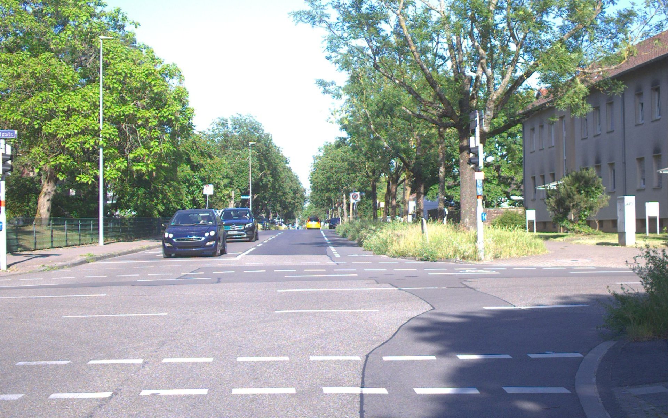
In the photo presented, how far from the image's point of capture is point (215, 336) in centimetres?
1349

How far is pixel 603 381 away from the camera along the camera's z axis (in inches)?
394

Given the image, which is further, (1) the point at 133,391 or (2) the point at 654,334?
(2) the point at 654,334

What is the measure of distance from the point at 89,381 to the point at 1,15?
45.0 metres

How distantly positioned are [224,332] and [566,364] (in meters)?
4.52

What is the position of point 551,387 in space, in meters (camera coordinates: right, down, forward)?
(1.81, 1.49, 9.79)

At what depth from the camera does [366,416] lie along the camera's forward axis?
8469 mm

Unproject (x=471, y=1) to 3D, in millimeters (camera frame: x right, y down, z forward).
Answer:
(4303, -6222, 36745)

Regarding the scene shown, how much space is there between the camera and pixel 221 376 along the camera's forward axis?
10235 mm

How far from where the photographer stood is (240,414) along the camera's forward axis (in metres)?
8.49

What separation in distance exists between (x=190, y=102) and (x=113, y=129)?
3472 millimetres

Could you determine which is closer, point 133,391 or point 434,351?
point 133,391

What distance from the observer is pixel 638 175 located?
52.5 meters

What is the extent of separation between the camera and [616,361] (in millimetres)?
11015

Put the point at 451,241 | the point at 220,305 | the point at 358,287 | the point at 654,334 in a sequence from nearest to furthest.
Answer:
the point at 654,334
the point at 220,305
the point at 358,287
the point at 451,241

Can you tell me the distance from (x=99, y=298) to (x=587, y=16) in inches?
724

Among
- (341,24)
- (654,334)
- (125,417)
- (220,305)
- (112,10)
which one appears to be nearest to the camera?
(125,417)

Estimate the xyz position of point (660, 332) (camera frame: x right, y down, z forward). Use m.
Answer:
(3.32, 1.28, 12.04)

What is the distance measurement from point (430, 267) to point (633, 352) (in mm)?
16224

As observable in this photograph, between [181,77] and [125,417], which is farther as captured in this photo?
[181,77]

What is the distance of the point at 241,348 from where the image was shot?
12.4 m

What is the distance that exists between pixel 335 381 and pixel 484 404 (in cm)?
152

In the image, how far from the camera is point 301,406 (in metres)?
8.86
